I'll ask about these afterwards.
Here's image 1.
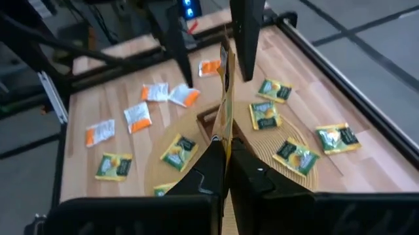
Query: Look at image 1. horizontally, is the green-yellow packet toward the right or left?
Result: right
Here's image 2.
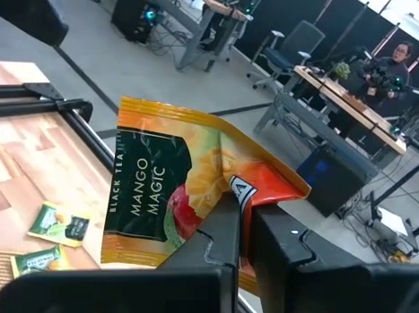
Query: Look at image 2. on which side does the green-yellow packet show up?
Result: left
